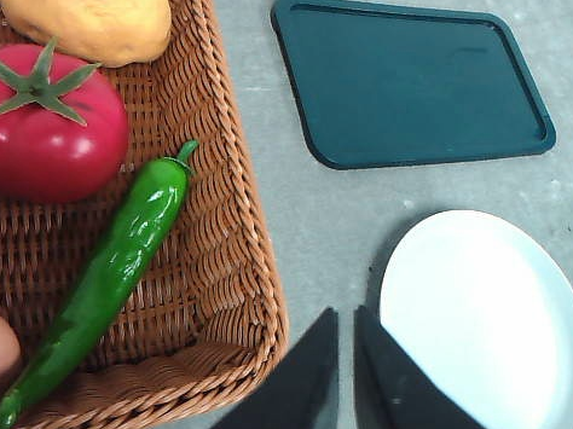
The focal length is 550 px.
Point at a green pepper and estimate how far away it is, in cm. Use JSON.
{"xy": [109, 276], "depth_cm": 28.3}
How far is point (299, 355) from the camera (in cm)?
9.8
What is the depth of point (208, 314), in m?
0.31
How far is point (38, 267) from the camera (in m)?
0.29
